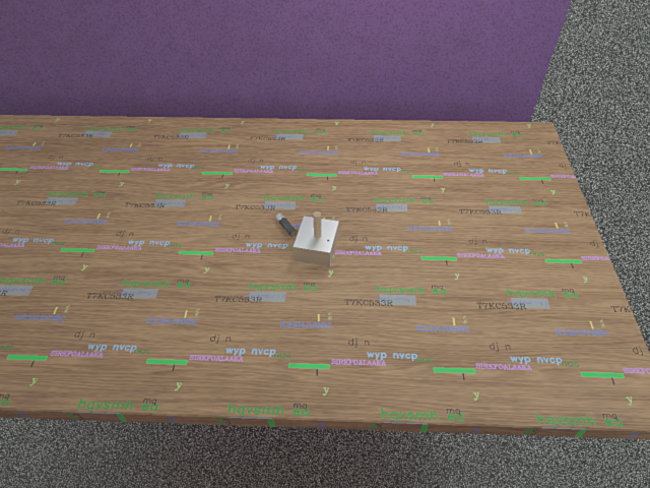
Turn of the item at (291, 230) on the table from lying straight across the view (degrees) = 56
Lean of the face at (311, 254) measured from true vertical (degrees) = 1
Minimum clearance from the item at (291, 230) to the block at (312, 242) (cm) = 1
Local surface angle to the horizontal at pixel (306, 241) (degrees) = 0
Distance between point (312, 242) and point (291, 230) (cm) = 6
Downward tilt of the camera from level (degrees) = 49
